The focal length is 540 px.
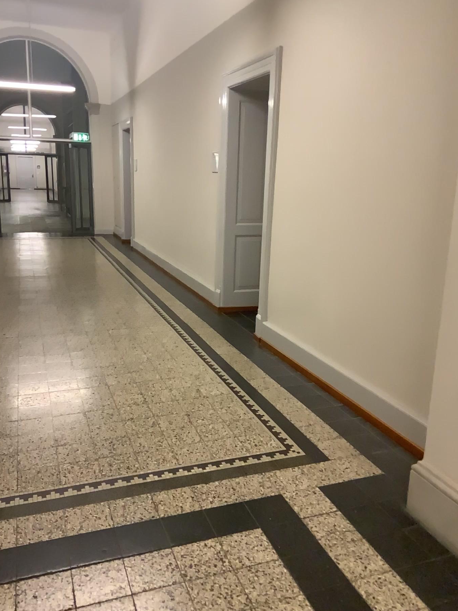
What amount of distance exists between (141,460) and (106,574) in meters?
0.83

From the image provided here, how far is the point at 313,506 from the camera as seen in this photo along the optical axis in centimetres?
252

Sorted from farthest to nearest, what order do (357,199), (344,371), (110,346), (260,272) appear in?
(260,272) > (110,346) > (344,371) > (357,199)

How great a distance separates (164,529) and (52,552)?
1.51ft

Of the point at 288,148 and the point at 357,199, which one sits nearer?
the point at 357,199

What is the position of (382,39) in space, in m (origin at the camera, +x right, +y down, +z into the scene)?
(0.90, -1.57, 3.17)

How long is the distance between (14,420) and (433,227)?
8.73ft

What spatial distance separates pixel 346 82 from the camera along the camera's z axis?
353 centimetres

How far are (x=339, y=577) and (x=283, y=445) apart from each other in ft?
3.35

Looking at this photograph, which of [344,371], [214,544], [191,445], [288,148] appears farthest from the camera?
[288,148]

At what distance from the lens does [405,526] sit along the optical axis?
241cm

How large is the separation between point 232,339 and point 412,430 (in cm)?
219

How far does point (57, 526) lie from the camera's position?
232cm

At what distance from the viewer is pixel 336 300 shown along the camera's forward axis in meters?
3.81

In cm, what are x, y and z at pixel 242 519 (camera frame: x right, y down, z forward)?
(6, 95, 241)

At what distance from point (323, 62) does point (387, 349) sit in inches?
80.6

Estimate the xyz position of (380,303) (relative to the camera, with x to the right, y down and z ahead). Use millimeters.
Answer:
(932, -13, 3339)

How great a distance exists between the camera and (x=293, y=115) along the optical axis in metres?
4.21

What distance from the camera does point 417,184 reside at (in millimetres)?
2943

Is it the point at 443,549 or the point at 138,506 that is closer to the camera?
the point at 443,549

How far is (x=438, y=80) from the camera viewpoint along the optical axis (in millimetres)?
2754

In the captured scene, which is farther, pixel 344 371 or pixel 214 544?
pixel 344 371

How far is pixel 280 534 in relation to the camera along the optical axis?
2.32m
